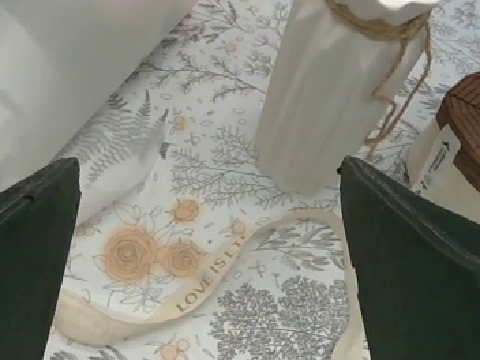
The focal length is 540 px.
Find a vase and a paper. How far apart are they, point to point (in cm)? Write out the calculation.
Vase: pixel (356, 38), depth ≈ 27.3 cm
Paper: pixel (8, 72), depth ≈ 38.4 cm
Difference in the image plane ≈ 22.0 cm
Depth difference = 38.4 - 27.3 = 11.1 cm
Total distance = sqrt(difference in the image plane^2 + depth difference^2) = sqrt(22.0^2 + 11.1^2) = 24.6 cm
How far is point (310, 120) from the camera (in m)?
0.341
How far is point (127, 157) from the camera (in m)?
0.458
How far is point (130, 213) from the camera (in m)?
0.434
